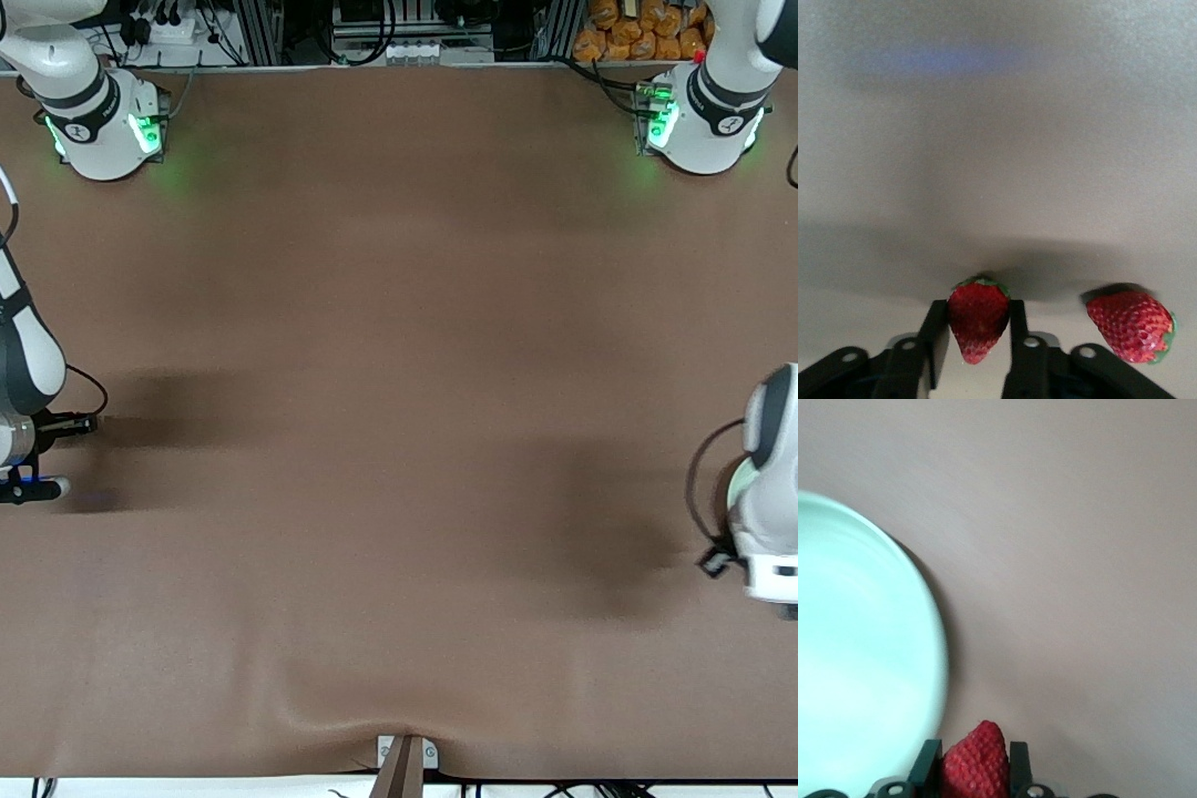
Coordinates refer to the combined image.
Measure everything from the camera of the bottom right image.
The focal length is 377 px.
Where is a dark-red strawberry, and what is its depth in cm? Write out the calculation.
Location: (977, 775)
Endpoints: (939, 774), (1009, 774)
Apparent size = 1009 - 939 = 70 px
True size ≈ 2.6 cm
Depth = focal length · true size / apparent size = 377 · 2.6 / 70 = 14.0 cm
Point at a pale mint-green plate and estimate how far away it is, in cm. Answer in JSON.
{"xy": [803, 642], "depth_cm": 24.6}
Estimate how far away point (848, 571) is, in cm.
23.9
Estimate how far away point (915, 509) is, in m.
0.238
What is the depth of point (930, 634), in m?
0.222
